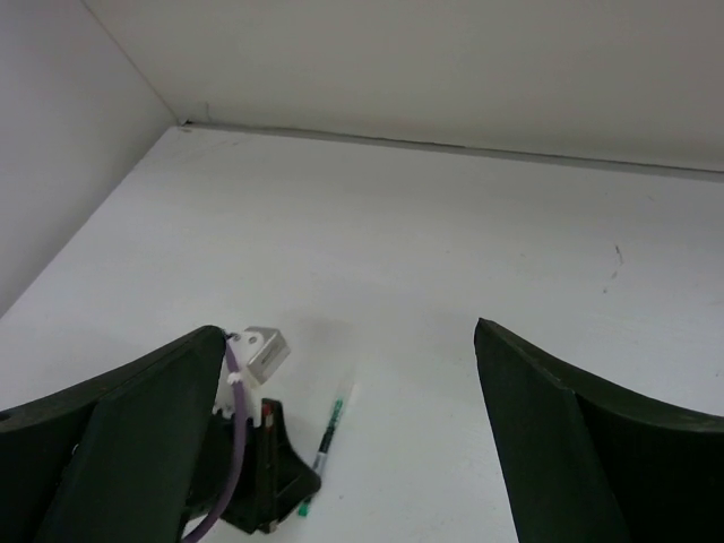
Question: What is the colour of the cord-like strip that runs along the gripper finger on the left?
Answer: The cord-like strip is purple.

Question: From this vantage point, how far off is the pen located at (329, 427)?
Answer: roughly 457 millimetres

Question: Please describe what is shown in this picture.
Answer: The picture shows a white surface bordered by pale walls, with two dark gripper fingers in the foreground and, near the left finger, a slender pen-like object beside a cluster of black and white parts.

